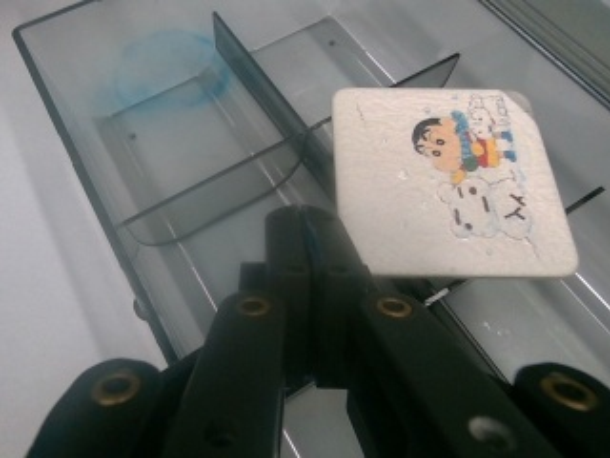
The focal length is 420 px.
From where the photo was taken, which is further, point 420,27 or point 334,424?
point 420,27

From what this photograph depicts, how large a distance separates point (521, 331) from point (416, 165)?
0.198ft

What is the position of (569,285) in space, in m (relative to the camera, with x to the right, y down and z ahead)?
(0.082, 0.017, 0.136)

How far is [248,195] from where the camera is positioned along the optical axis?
0.457 feet

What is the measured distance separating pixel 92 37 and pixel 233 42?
61mm

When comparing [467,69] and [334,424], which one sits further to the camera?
[467,69]

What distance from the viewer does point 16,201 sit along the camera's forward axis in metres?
0.134

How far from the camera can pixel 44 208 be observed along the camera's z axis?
0.134m

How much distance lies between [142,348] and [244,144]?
0.077m

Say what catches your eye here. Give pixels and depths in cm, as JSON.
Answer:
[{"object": "white tile", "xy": [448, 180], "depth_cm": 11.3}]

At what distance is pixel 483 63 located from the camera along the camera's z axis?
0.564ft

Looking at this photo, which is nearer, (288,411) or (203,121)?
(288,411)

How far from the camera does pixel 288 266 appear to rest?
82mm

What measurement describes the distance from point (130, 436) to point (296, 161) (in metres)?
0.108

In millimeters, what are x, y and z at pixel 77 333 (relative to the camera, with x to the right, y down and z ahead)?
(-69, 31, 119)

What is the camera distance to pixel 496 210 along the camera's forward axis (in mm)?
110

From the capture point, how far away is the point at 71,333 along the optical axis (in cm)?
11.8

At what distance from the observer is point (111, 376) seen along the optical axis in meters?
0.059
